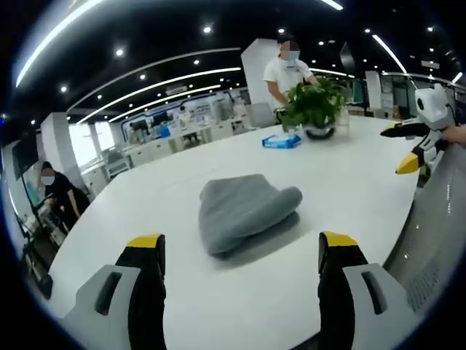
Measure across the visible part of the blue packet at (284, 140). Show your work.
True size ≈ 19.1 cm
Edge pixels: (261, 140), (301, 140)
Apparent size = 301 − 261 = 40 px
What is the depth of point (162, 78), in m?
3.751
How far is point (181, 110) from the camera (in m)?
5.168
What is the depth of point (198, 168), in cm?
64.6
